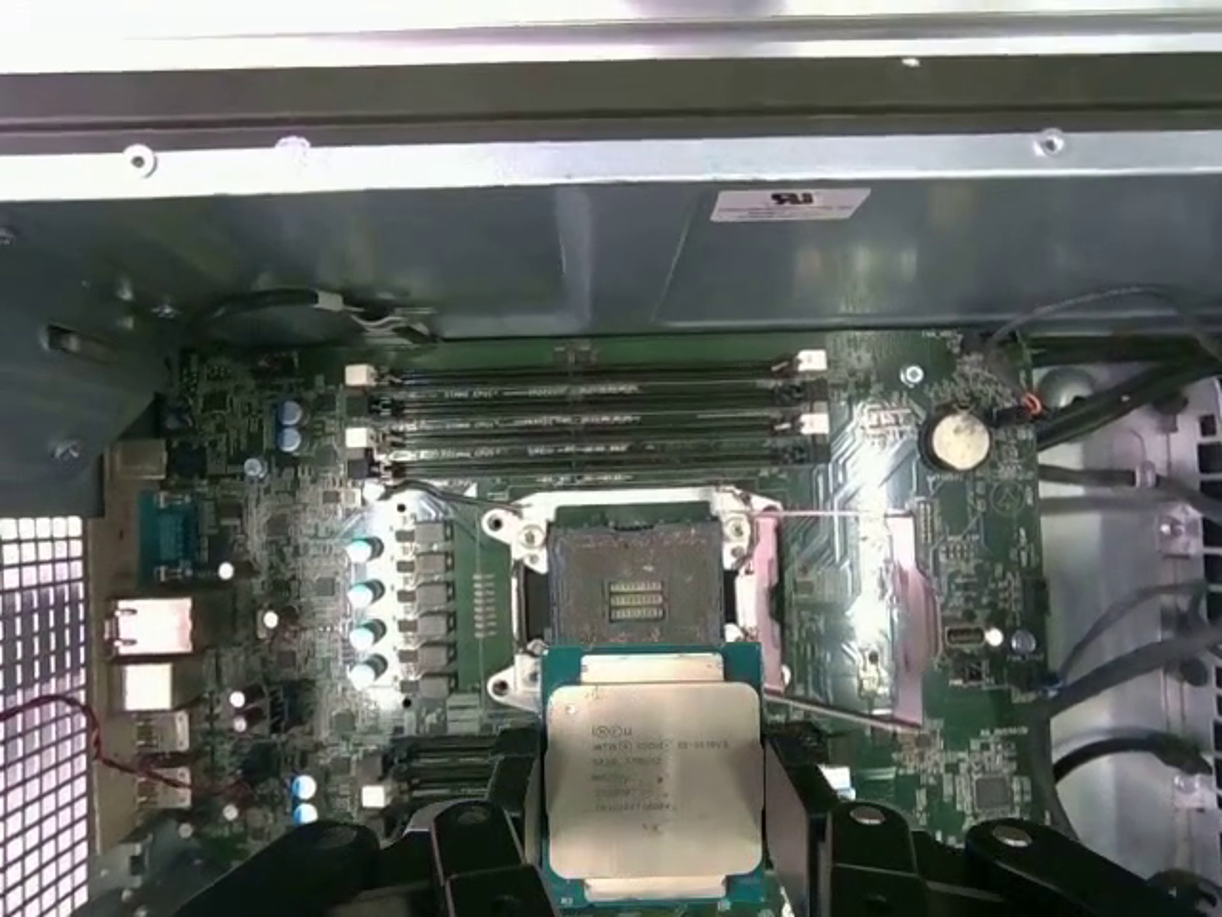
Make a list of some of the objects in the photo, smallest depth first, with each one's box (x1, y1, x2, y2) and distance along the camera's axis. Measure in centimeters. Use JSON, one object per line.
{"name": "metal CPU socket", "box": [544, 680, 764, 902], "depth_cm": 14.6}
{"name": "red wire", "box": [0, 693, 244, 793], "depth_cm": 22.1}
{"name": "cylindrical capacitor", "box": [231, 707, 267, 734], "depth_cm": 24.7}
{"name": "cylindrical capacitor", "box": [290, 774, 319, 800], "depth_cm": 24.8}
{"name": "cylindrical capacitor", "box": [227, 684, 265, 711], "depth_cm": 24.9}
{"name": "cylindrical capacitor", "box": [349, 619, 388, 653], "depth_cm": 25.1}
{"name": "cylindrical capacitor", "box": [348, 581, 386, 611], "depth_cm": 25.1}
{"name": "cylindrical capacitor", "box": [348, 655, 388, 690], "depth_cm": 25.1}
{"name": "cylindrical capacitor", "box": [344, 537, 384, 564], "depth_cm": 25.2}
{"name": "cylindrical capacitor", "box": [277, 428, 304, 455], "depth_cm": 25.2}
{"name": "cylindrical capacitor", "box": [277, 399, 304, 426], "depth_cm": 25.3}
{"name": "green computer motherboard", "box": [139, 331, 1046, 862], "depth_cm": 26.0}
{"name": "black cable", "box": [1054, 732, 1212, 783], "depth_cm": 27.1}
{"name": "black cable", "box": [1035, 357, 1222, 451], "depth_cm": 27.5}
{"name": "black cable", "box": [1058, 581, 1207, 682], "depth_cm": 27.8}

